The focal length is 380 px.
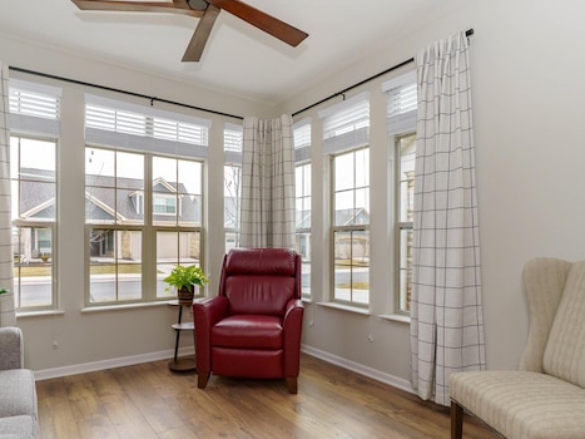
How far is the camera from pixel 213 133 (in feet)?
13.2

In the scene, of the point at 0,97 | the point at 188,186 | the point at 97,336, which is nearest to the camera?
the point at 0,97

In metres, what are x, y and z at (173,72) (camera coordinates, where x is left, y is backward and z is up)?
(1.16, -3.64, 1.42)

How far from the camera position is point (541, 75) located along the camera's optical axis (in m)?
2.30

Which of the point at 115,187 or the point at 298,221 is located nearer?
the point at 115,187

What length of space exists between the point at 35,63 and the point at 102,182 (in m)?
1.07

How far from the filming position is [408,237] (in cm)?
319

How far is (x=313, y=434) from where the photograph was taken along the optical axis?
221 centimetres

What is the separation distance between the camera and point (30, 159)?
10.3 feet

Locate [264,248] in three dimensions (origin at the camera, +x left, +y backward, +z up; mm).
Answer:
(270, -3592, -284)

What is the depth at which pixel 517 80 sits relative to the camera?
7.88 ft

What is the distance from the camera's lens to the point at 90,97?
3.31 m

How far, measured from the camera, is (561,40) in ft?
7.29

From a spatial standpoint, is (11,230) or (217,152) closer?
(11,230)

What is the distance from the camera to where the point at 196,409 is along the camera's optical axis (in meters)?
2.51

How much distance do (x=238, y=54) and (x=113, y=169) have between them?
157 cm

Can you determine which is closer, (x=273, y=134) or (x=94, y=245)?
(x=94, y=245)

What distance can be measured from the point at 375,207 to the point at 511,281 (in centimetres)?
121

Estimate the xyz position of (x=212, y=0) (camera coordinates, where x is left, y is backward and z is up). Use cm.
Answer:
(42, -196, 112)

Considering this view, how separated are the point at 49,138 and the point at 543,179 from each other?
368 centimetres

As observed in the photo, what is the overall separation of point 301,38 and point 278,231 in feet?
7.21

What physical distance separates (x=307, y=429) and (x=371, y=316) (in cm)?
125

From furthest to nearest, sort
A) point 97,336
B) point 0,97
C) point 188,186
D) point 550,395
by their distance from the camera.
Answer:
point 188,186 > point 97,336 > point 0,97 > point 550,395
